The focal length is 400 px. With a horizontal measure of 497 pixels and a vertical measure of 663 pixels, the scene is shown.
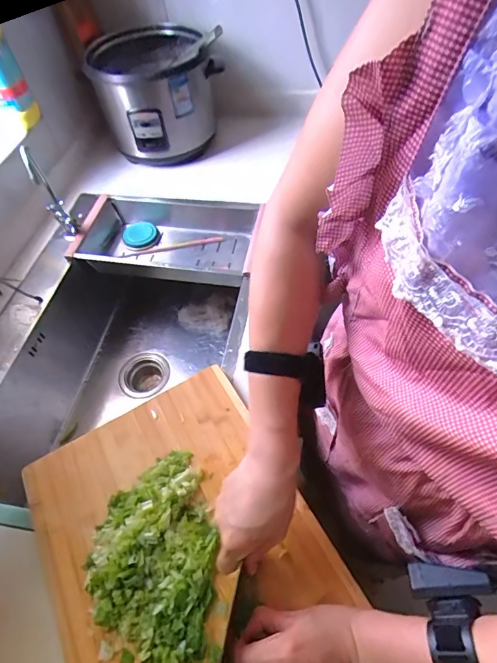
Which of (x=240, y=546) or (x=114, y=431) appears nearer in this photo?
(x=240, y=546)

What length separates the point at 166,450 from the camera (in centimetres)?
54.6

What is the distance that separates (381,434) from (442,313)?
0.215 meters

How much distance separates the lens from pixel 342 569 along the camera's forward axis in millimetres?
451

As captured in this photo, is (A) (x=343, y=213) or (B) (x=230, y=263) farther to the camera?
(B) (x=230, y=263)

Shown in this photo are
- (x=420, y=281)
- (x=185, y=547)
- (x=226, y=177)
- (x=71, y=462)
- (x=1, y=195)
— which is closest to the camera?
(x=420, y=281)

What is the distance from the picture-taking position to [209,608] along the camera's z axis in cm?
43.4

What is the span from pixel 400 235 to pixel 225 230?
69.9 cm

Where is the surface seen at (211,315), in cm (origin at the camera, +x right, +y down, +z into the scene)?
(-8.7, -3.8, 94.0)

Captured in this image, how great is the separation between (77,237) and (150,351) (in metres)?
0.293

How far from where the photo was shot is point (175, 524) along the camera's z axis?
1.553ft

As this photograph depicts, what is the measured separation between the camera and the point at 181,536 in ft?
1.530

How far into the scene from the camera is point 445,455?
274 mm

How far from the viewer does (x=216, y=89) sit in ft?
2.930

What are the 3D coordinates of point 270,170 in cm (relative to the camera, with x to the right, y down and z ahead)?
(6.4, -47.3, 116.4)

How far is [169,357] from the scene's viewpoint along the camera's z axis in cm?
90.2

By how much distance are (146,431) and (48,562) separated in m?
0.187

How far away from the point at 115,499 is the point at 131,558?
0.081 m

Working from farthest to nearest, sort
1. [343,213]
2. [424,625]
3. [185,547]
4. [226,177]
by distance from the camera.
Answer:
[226,177] > [185,547] > [424,625] > [343,213]

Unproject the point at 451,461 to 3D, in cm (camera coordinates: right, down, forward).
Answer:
(13.9, 8.9, 27.1)

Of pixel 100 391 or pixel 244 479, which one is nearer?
pixel 244 479

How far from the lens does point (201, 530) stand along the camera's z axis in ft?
1.563

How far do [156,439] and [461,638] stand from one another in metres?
0.394
